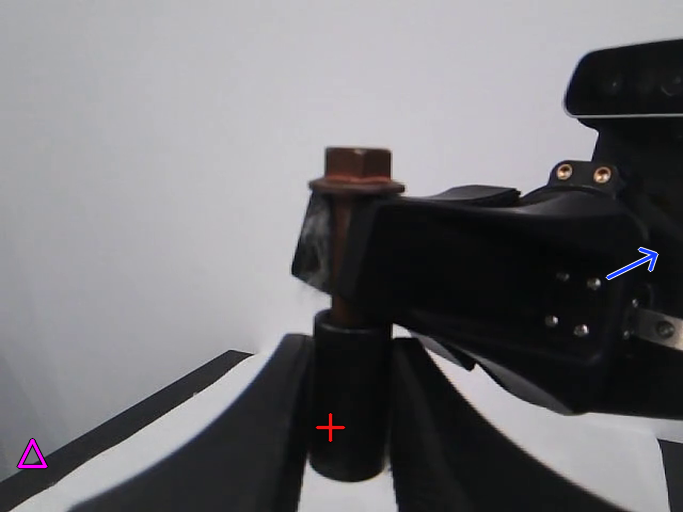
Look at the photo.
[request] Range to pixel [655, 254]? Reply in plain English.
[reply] 13.6 cm, roughly.
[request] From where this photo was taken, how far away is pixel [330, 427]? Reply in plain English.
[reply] I'd estimate 10.9 cm.
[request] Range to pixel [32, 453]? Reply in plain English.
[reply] Roughly 122.5 cm.
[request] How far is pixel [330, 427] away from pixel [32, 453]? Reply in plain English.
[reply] The distance is about 140.4 cm.
